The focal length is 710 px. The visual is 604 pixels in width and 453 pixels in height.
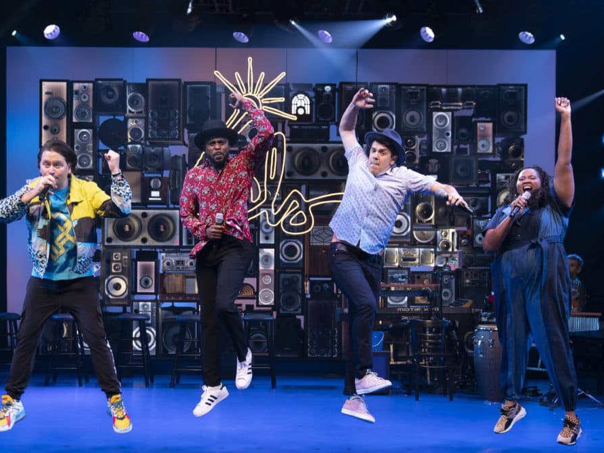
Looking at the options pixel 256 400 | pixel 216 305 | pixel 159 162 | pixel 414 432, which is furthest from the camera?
pixel 159 162

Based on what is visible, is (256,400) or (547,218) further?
(256,400)

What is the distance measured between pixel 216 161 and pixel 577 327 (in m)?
5.45

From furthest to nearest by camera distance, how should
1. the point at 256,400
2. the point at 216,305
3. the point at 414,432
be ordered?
the point at 256,400, the point at 414,432, the point at 216,305

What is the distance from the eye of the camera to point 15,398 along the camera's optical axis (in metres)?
4.55

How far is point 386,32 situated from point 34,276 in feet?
23.5

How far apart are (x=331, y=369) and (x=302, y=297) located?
1.08 m

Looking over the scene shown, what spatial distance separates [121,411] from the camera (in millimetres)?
4582

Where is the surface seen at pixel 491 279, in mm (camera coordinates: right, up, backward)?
(2427, -679, -9169)

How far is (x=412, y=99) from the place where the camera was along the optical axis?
947 centimetres

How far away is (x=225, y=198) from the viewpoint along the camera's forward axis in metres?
4.81

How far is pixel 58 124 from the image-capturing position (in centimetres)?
923

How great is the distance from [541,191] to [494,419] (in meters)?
2.35

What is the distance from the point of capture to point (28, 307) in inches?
175

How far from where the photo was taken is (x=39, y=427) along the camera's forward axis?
5.72 meters

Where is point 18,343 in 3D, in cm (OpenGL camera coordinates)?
(-181, -75, -451)

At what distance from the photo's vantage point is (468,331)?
8442 mm

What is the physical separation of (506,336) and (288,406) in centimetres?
264

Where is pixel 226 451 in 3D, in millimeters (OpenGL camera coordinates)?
(-519, -1548, -4894)

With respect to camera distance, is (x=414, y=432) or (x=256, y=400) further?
(x=256, y=400)

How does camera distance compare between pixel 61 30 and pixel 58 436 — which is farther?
pixel 61 30

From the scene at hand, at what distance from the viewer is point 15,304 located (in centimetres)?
970

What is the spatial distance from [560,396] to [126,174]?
6.19 meters
